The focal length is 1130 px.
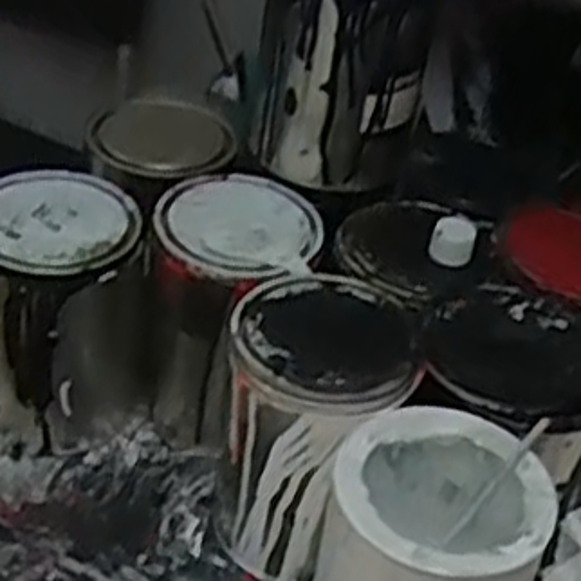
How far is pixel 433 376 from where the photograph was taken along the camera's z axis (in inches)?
23.92

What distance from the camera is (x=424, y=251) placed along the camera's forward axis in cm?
70.2

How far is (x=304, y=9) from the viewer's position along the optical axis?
2.185 feet

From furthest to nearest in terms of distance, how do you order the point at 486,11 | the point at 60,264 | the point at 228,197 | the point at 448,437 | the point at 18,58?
1. the point at 18,58
2. the point at 486,11
3. the point at 228,197
4. the point at 60,264
5. the point at 448,437

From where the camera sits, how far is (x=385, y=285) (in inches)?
26.07

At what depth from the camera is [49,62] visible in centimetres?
129.6

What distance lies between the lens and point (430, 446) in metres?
0.596

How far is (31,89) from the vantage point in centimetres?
133.6

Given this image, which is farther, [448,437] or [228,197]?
[228,197]

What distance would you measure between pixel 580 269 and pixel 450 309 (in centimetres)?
8.9

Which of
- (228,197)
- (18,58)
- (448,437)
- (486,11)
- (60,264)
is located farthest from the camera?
(18,58)

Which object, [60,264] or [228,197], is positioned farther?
[228,197]

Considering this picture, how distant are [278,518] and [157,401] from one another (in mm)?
144

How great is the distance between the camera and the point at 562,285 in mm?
664

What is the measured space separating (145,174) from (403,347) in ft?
0.749

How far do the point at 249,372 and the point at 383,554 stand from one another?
12.6 centimetres

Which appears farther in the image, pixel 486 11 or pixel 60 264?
pixel 486 11

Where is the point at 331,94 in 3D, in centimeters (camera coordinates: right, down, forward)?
(2.5, -12.0, 68.7)

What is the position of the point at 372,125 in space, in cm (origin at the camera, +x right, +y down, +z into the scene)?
(5.2, -10.4, 70.6)

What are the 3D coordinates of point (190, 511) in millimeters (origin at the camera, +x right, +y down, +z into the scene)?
(-62, 137, 705)

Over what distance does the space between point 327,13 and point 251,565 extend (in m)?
0.328

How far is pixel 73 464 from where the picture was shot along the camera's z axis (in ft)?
2.375

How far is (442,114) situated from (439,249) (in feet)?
0.669
